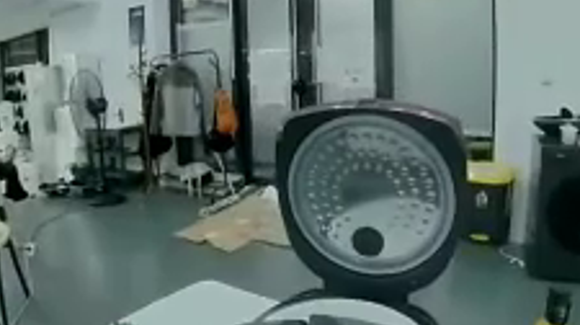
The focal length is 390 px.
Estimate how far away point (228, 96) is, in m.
3.82
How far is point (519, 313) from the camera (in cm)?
185.2
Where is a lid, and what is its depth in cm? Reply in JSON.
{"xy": [375, 194], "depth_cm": 52.0}
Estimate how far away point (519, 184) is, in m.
2.71
